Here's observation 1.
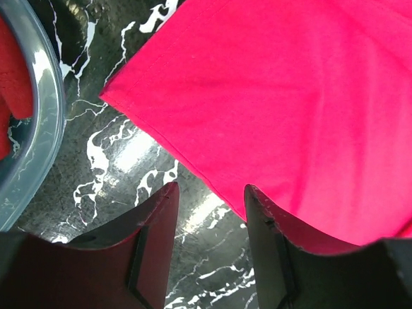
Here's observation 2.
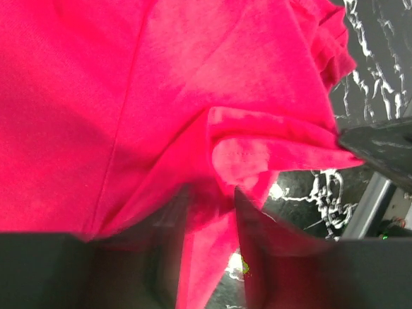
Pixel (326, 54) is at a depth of 21.6 cm.
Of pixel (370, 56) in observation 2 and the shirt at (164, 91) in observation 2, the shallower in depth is the shirt at (164, 91) in observation 2.
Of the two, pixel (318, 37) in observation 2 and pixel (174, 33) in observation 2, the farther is pixel (318, 37) in observation 2.
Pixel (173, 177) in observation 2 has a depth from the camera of 15.3 cm.
